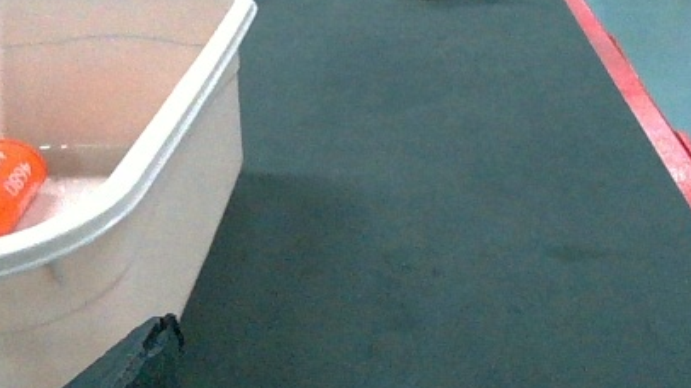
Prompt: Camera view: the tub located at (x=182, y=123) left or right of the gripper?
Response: left

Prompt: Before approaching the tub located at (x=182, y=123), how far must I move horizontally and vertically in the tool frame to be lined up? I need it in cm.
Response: 11.2 cm to the left, then 7.0 cm down

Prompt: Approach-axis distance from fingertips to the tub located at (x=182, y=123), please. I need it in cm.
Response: about 22.1 cm

